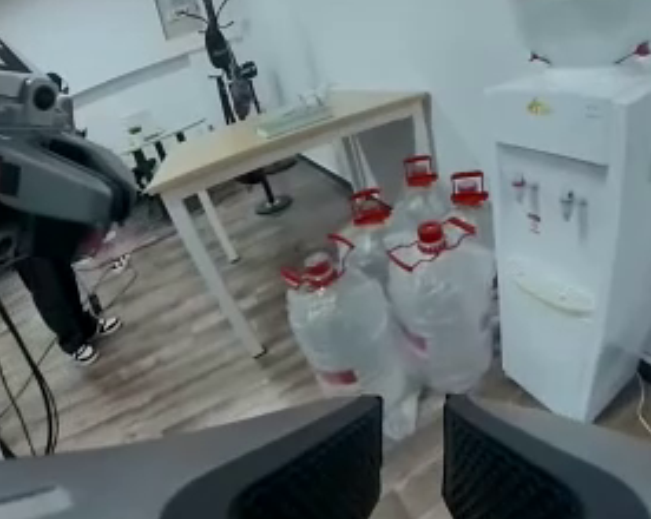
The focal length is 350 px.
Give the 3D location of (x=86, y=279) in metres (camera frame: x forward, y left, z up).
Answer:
(2.816, 1.984, -0.187)

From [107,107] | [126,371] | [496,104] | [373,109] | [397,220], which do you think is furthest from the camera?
[107,107]

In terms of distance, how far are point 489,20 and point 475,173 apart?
18.43 inches

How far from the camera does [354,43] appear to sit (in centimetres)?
155.5

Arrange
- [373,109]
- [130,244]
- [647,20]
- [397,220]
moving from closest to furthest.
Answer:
[647,20], [397,220], [373,109], [130,244]

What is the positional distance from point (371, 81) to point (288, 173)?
2035 mm

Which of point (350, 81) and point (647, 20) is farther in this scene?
point (350, 81)

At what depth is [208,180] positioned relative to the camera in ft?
3.710

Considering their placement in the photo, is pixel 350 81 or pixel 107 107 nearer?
pixel 350 81

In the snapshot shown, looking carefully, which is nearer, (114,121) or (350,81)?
(350,81)

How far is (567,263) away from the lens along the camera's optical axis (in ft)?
1.908

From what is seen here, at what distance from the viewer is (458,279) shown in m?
0.822

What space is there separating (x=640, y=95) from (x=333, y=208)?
2157 mm

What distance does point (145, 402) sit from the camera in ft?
4.691

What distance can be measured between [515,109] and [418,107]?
2.580 feet

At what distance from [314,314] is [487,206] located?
0.592m

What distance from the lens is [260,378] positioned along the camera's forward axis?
4.419 ft

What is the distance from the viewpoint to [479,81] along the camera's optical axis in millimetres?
917

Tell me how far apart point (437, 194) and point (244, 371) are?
0.999 meters

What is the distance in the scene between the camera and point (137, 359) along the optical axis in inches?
66.71

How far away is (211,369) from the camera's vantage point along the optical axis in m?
1.481

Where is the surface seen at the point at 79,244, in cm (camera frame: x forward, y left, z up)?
(24.7, 18.1, 0.8)

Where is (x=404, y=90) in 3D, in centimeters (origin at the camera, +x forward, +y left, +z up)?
(132.9, -30.2, 68.8)
